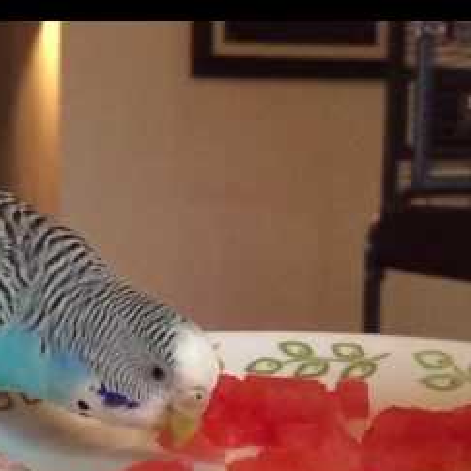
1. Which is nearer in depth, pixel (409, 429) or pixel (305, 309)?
Pixel (409, 429).
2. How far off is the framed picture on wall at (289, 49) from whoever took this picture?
3.15 m.
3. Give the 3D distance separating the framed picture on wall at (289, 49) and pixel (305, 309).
0.56 m.
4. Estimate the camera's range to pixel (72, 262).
1.35 m.
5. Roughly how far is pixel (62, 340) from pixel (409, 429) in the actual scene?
0.31 m.
